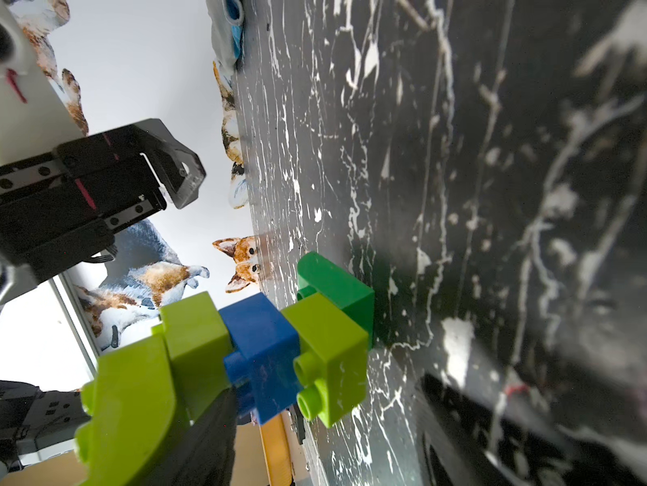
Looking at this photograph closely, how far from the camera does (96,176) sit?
0.641 ft

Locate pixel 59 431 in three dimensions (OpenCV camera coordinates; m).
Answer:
(-0.319, 0.212, 0.332)

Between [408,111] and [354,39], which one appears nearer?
[408,111]

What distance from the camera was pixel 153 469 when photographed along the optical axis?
6.1 cm

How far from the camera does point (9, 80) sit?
15.9cm

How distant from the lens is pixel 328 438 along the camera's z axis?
9.53 inches

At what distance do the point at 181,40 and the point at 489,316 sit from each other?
0.695m

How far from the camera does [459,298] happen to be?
7.0cm

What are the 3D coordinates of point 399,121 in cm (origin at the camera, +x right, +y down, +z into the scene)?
(2.3, -3.4, 8.1)

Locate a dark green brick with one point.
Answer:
[336,286]

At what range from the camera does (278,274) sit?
0.357 m

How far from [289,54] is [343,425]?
23.0cm

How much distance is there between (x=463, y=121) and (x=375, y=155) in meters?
0.038

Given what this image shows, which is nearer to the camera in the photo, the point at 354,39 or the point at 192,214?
the point at 354,39

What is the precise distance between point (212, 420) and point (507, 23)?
0.109 metres

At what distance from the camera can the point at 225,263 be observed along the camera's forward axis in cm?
69.9

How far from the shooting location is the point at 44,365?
0.635 meters
